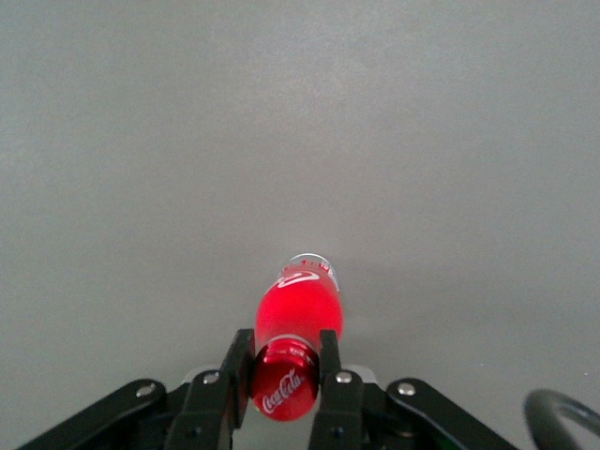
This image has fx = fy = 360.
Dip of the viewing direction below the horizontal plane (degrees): 86
